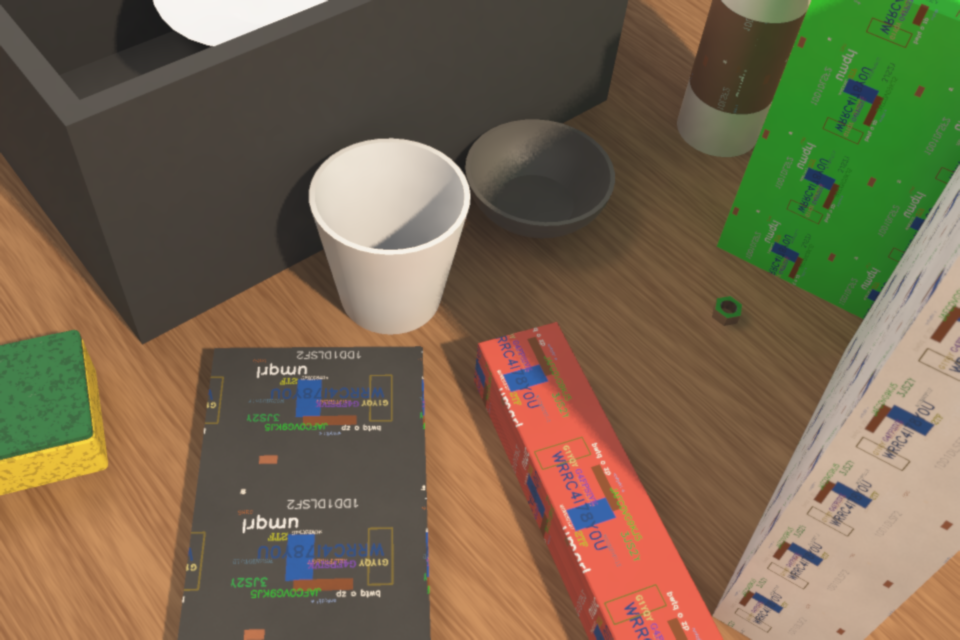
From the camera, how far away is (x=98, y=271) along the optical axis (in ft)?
1.915

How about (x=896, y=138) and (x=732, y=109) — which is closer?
(x=896, y=138)

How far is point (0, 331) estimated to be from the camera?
58.6 cm

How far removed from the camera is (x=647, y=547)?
1.598 ft

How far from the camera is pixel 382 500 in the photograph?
51.5 cm

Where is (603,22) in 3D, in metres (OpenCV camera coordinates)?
(0.084, -0.202, 0.676)

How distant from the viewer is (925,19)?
1.591ft

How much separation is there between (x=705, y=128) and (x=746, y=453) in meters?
0.251

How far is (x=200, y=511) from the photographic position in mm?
505

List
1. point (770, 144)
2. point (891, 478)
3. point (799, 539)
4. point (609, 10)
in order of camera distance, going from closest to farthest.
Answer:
point (891, 478) → point (799, 539) → point (770, 144) → point (609, 10)

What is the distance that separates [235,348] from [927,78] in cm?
39.6

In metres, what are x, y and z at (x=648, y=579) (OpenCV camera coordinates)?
(0.081, 0.124, 0.477)

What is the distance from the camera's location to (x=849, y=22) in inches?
19.99

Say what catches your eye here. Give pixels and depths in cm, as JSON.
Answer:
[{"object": "nut", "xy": [730, 306], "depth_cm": 62.9}]

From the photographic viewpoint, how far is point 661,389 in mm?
592

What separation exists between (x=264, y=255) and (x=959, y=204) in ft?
1.272

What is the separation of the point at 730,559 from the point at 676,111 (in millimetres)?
356

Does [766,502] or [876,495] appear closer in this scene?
[876,495]
